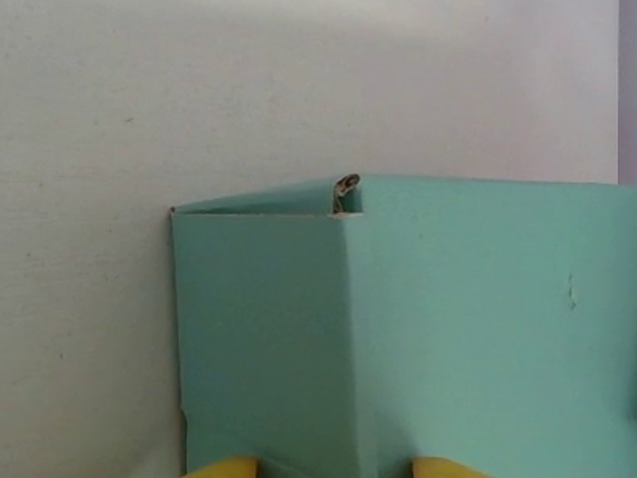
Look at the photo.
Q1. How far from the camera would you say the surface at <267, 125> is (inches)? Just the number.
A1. 5.1

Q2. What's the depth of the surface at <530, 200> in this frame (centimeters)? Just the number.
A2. 11.5

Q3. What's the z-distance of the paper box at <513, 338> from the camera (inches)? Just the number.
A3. 4.4

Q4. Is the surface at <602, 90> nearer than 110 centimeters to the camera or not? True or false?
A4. True.

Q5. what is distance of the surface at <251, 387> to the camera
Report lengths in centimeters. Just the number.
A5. 9.2

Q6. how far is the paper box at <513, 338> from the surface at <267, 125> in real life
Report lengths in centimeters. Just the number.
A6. 6.4

